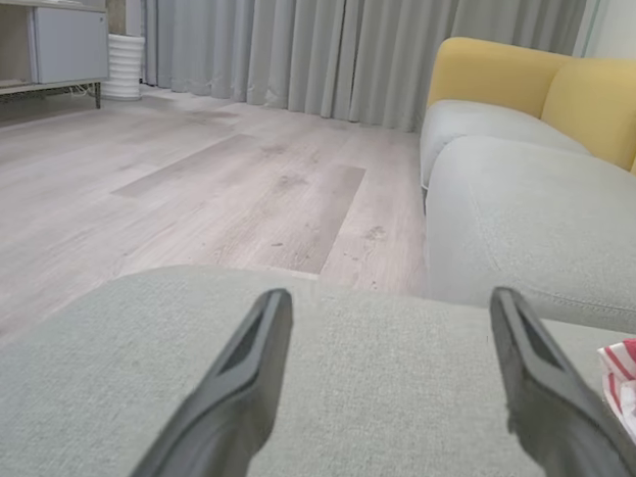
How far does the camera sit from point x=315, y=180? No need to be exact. Approx. 2.1 m.
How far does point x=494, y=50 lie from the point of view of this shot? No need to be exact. Approx. 2.6 m.
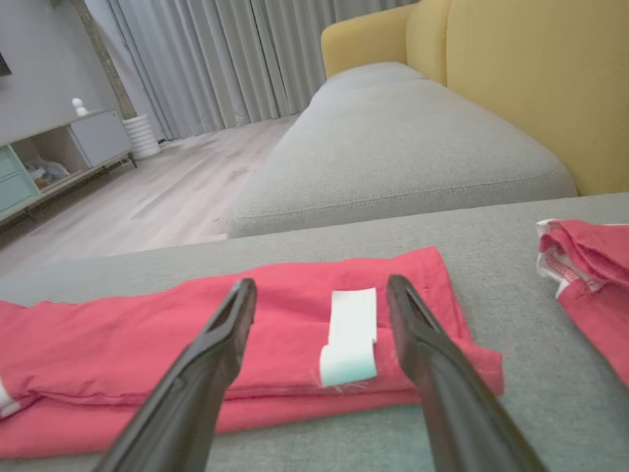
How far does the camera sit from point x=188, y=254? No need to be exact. Approx. 0.4 m.
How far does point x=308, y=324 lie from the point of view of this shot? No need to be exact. Approx. 0.2 m.
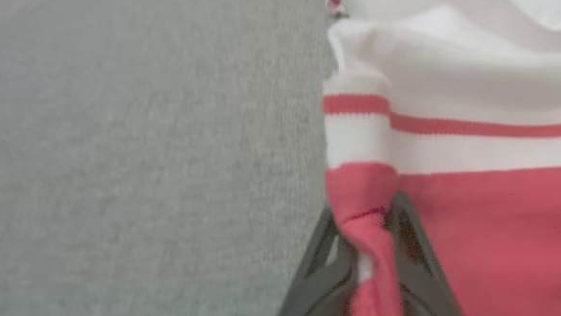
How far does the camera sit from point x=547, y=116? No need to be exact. Approx. 0.1 m.
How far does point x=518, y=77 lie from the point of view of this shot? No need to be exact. Approx. 0.1 m.
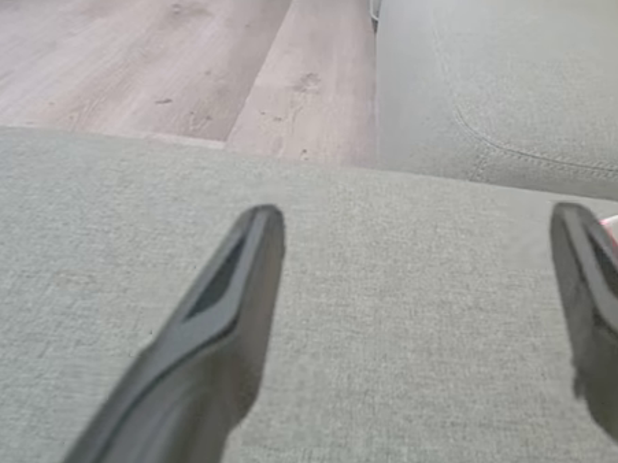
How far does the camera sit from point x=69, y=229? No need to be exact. Approx. 0.3 m.
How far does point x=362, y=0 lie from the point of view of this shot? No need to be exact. Approx. 2.3 m.
